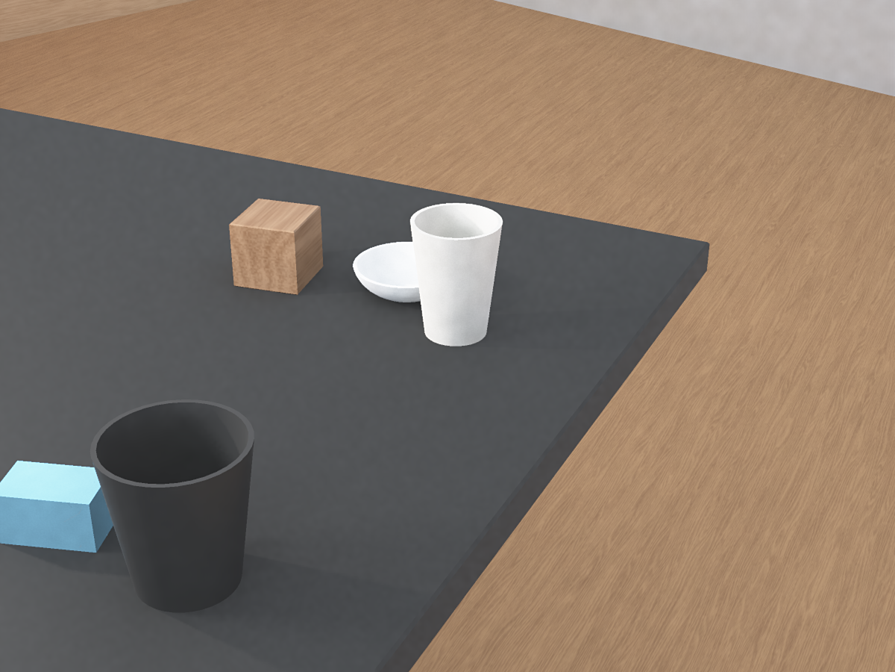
Of the cup at <180, 520> and the cube at <277, 246>, the one farther from the camera is the cube.
Checking the block at <53, 507> against the surface at <608, 83>, the farther from the camera turns out to be the surface at <608, 83>.
The surface at <109, 529> sits 77.0 cm from the camera.
The Euclidean distance from the surface at <491, 235> to the block at <53, 507> measures 35.8 cm.
The distance from the camera to the surface at <332, 664> is 67.2 cm.
